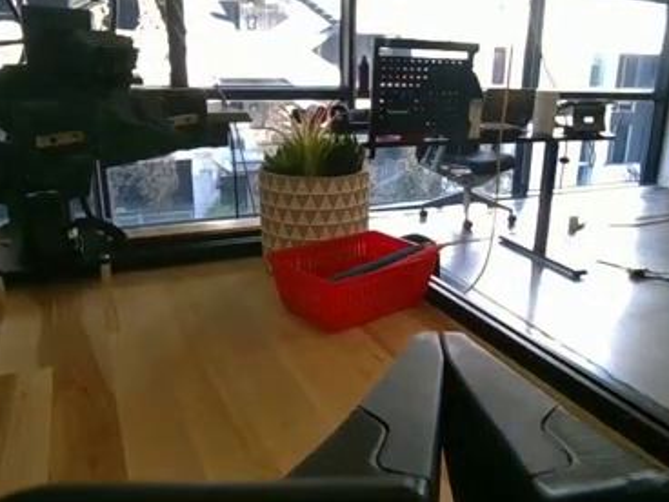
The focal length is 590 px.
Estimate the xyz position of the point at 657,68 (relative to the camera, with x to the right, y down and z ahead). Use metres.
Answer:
(2.715, -1.539, 4.731)

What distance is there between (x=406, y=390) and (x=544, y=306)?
9.404 ft

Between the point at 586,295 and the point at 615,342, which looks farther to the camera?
the point at 586,295

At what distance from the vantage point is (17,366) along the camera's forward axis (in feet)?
1.671

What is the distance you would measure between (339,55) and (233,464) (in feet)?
11.489

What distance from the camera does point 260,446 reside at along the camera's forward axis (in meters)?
0.402

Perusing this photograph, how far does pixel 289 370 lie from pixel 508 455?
0.450m

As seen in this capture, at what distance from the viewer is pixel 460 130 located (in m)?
2.615

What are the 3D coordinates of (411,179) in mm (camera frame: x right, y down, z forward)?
(528, -482, 3955)

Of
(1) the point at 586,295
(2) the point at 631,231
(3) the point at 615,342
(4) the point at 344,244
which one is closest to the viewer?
(4) the point at 344,244

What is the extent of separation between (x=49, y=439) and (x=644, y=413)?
0.412m

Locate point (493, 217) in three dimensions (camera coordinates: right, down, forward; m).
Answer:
(1.099, -0.231, 3.987)

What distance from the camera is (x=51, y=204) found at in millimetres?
690

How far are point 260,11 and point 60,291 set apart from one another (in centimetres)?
304.1

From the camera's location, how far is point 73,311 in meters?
0.613

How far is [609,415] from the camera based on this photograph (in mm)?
417

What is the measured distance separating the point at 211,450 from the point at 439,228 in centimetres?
350.9

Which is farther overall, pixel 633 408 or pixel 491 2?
pixel 491 2

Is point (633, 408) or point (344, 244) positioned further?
point (344, 244)

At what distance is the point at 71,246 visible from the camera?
70.1 cm

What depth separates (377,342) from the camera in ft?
1.800

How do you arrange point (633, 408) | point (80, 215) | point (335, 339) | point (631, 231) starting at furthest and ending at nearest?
point (631, 231)
point (80, 215)
point (335, 339)
point (633, 408)

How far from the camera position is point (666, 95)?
4875 mm
